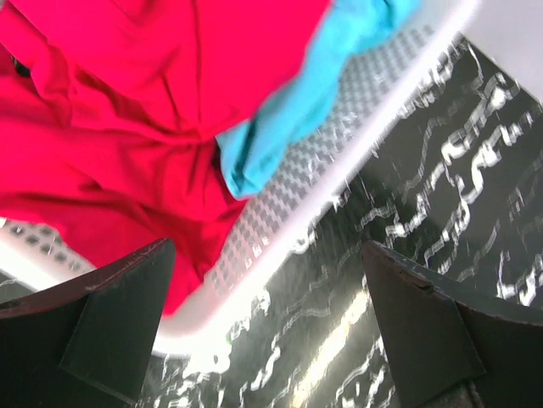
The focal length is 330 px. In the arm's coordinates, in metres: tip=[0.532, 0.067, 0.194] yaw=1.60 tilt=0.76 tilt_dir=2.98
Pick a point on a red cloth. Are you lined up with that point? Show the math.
Red cloth: at (108, 161)
Going straight down, the gripper lands at: (242, 211)
Offset right in the image ≈ -0.095 m
Offset up in the image ≈ 0.041 m
Image right, in the arm's axes = (cos(yaw), sin(yaw)) = (cos(1.60), sin(1.60)) = (-0.029, 1.000)
Image up, in the arm's axes = (-sin(yaw), cos(yaw)) = (-1.000, -0.029)
Move = offset right · image right + offset up · image up = -0.095 · (-0.029, 1.000) + 0.041 · (-1.000, -0.029) = (-0.038, -0.096) m
Goal = tip + move = (0.532, 0.067) + (-0.038, -0.096) = (0.494, -0.029) m
Length of the move = √((-0.038)² + (-0.096)²) = 0.103 m
Lined up (within 0.02 m)? 0.103 ≥ 0.02, so no
